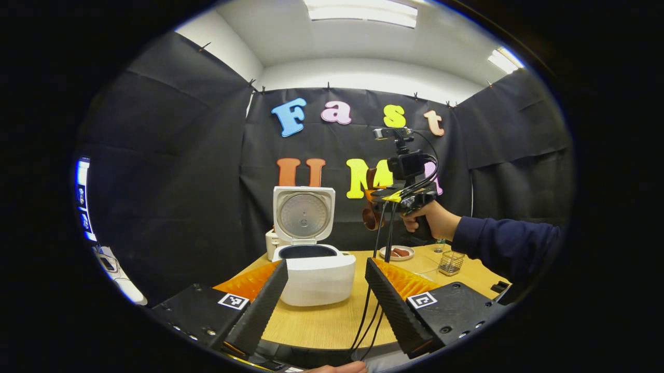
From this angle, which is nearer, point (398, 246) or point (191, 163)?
point (191, 163)

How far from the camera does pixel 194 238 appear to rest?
0.570m

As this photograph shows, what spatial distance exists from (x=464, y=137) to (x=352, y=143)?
0.931 metres

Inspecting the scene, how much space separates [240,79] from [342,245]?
1496 mm

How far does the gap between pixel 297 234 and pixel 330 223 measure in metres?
0.139

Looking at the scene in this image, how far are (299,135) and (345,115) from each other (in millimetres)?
365

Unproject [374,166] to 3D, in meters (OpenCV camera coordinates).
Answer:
(0.283, -0.172, 1.052)

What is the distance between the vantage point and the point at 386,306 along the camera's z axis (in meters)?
0.080

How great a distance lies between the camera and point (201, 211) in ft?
2.093

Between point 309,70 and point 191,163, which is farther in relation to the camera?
point 309,70

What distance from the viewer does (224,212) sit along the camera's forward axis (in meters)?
0.808

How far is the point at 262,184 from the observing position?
99.2 centimetres

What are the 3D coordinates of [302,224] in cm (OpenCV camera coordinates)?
(-11.2, 15.3, 61.6)

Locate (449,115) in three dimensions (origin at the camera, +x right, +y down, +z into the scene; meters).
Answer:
(0.990, -0.698, 0.990)

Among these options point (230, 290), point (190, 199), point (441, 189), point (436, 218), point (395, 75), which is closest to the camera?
point (230, 290)

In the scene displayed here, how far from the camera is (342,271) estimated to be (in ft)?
1.183

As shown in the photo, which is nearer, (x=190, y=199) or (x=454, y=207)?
(x=190, y=199)

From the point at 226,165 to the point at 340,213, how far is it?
0.773 metres

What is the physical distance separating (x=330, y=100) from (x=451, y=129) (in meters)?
0.989

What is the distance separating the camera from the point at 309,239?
622 mm

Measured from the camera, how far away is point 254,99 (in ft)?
3.395

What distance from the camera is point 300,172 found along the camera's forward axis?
1.042 m

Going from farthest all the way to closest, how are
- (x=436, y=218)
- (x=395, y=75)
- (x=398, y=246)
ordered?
1. (x=395, y=75)
2. (x=398, y=246)
3. (x=436, y=218)
